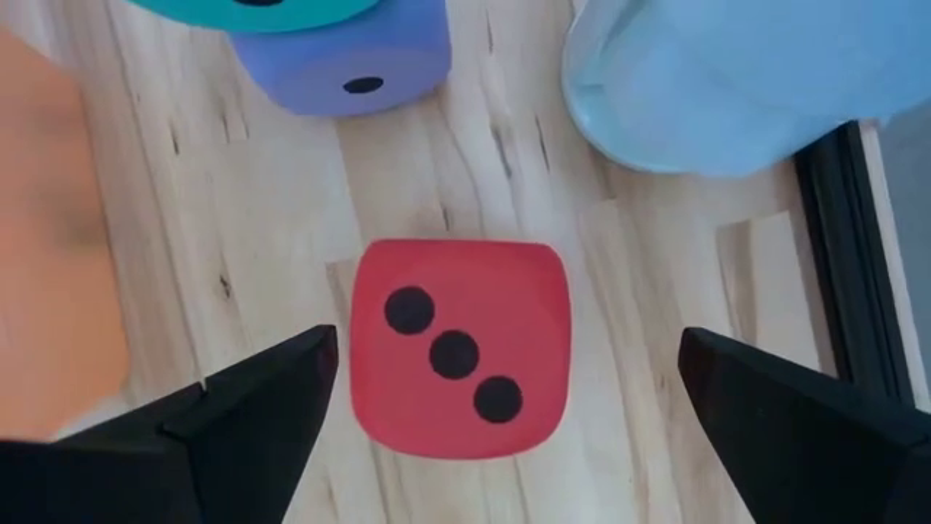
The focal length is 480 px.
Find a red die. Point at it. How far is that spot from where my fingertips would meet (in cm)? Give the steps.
Where the fingertips would meet: pixel (512, 345), depth ≈ 10.9 cm
Red die: pixel (460, 329), depth ≈ 16.3 cm
Forward = object depth − fingertip depth = 16.3 − 10.9 = 5.4 cm
Right of the fingertips ≈ -1.3 cm
Down from the fingertips ≈ 0.4 cm
Distance = √(forward² + right² + down²) = √(5.4² + (-1.3)² + 0.4²) = 5.6 cm
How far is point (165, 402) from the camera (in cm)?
6.7
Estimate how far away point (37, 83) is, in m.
0.214
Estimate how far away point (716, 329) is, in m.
0.248
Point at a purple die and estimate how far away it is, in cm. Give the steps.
Pixel: (346, 67)
Edge pixels: (258, 83), (448, 40)
Size in pixels = √((448 − 258)² + (83 − 40)²) = 195 px
Physical size ≈ 7.7 cm
Depth = focal length × physical size ÷ size in pixels = 480 × 7.7 ÷ 195 = 19.0 cm
